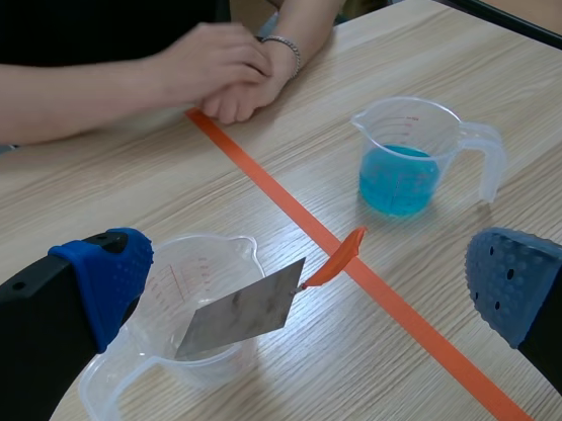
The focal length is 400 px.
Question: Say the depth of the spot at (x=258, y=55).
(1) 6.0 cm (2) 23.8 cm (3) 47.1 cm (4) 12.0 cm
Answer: 3

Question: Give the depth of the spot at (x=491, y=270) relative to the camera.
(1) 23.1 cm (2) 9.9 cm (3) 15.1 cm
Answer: 2

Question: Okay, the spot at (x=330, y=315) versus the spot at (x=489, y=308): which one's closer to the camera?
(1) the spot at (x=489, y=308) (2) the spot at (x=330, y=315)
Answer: 1

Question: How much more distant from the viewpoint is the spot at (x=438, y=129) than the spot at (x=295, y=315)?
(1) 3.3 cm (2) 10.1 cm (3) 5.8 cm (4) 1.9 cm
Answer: 3

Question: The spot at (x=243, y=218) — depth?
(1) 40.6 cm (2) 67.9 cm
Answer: 1

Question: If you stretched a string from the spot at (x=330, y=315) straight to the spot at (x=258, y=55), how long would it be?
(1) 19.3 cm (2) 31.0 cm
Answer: 2

